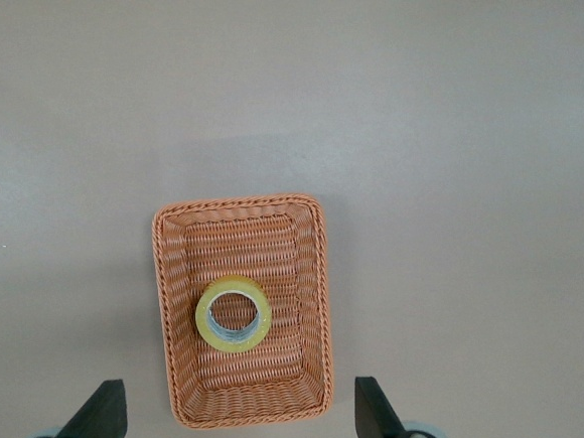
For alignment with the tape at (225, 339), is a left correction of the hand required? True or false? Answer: true
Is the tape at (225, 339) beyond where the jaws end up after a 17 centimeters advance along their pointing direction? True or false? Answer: true
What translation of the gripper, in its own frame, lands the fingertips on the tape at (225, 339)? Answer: left 4.8 centimeters; down 13.5 centimeters; forward 41.4 centimeters
